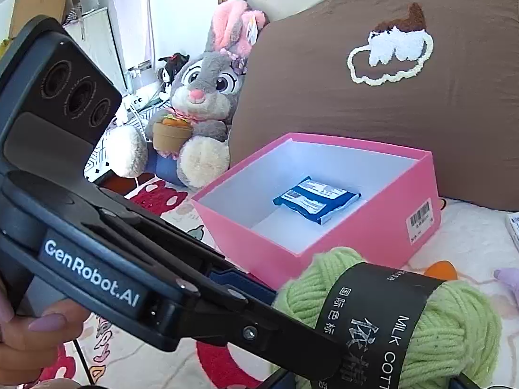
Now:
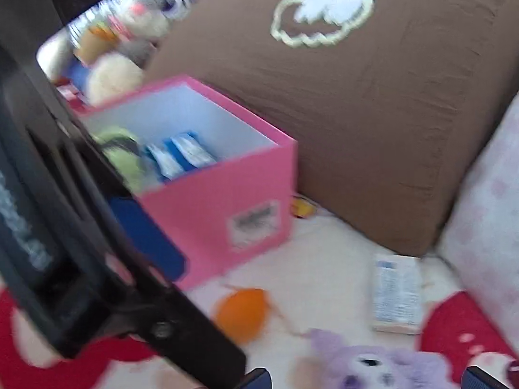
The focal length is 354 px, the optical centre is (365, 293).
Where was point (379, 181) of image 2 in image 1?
[489, 163]
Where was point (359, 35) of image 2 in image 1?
[431, 64]
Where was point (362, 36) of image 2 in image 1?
[434, 64]
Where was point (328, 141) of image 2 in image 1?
[440, 147]
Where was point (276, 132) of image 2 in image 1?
[412, 150]
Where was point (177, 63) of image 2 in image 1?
[265, 127]
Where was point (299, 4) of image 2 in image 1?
[368, 52]
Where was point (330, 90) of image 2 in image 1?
[428, 110]
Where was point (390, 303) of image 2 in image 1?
out of view
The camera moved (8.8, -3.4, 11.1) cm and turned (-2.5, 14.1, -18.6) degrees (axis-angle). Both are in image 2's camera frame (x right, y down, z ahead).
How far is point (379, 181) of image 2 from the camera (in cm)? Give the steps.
In image 1: (489, 163)
Lens distortion: too large to triangulate
Depth by eye: about 31.6 cm
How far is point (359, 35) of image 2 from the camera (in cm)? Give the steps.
In image 1: (431, 64)
Lens distortion: too large to triangulate
Depth by eye: about 25.8 cm
